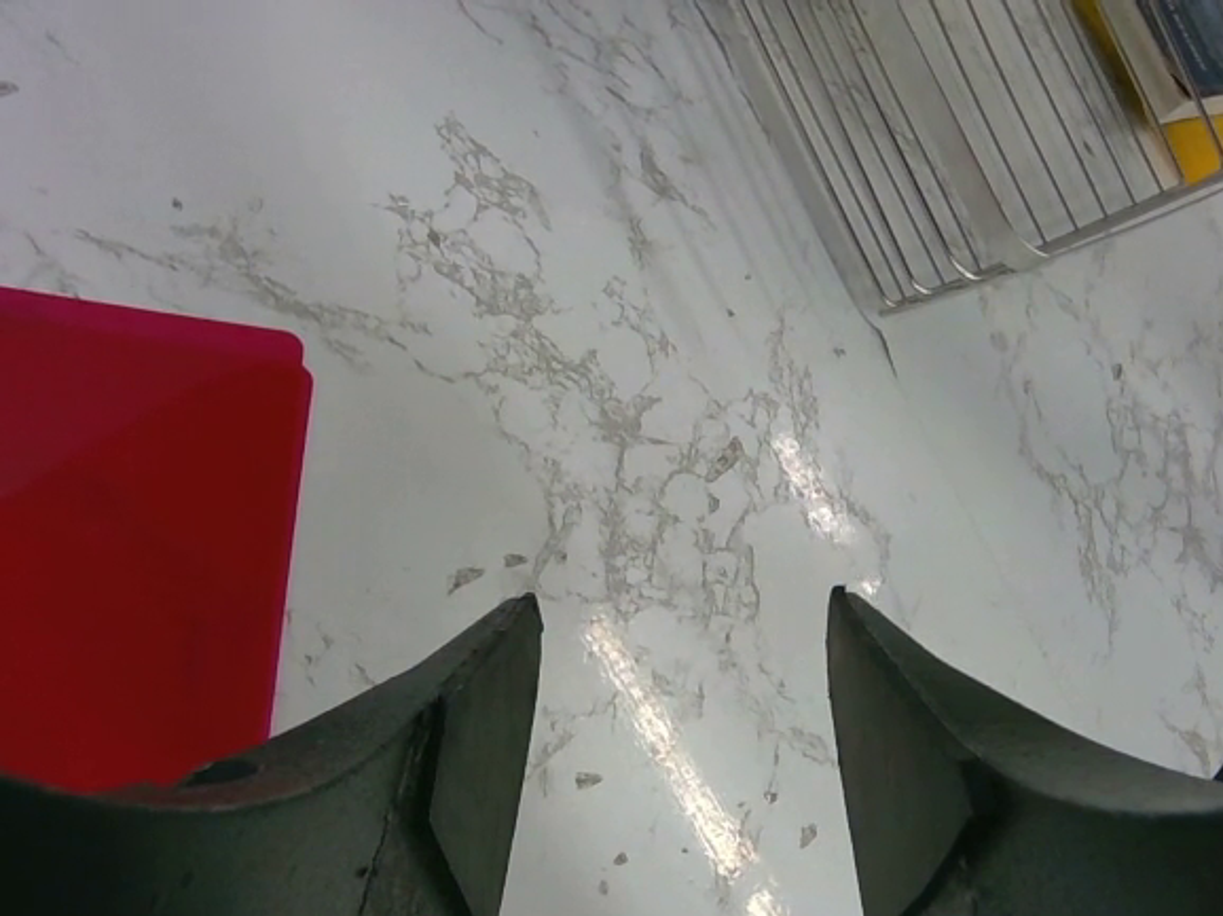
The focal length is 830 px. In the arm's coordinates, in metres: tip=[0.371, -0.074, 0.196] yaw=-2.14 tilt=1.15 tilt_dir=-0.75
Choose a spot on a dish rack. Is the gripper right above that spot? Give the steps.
Dish rack: at (961, 142)
Going straight down, the gripper lands at: (500, 666)
Offset right in the picture ≈ 0.154 m
Offset up in the picture ≈ 0.202 m
Picture right, in the arm's axes = (cos(yaw), sin(yaw)) = (cos(-2.14), sin(-2.14)) = (-0.539, -0.842)
Picture up, in the arm's axes = (-sin(yaw), cos(yaw)) = (0.842, -0.539)
Move = offset right * picture right + offset up * picture up = 0.154 * (-0.539, -0.842) + 0.202 * (0.842, -0.539) = (0.087, -0.239) m
Goal = tip + move = (0.371, -0.074) + (0.087, -0.239) = (0.458, -0.313) m
Length of the move = sqrt(0.087^2 + (-0.239)^2) = 0.254 m
Lined up (within 0.02 m)? 0.254 >= 0.02, so no
